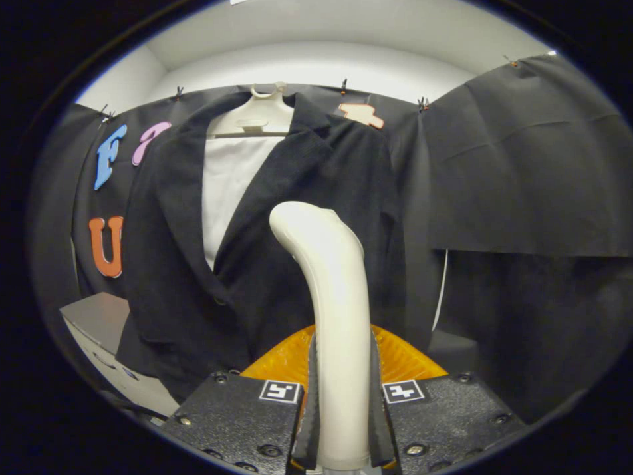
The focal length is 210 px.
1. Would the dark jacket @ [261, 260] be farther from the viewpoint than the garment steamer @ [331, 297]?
yep
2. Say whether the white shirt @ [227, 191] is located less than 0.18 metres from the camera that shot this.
nope
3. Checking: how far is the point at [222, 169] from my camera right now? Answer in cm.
about 23.3 centimetres
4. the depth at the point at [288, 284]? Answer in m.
about 0.222 metres
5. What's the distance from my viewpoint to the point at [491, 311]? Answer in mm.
about 456 millimetres
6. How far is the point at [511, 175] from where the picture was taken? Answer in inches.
about 13.7 inches
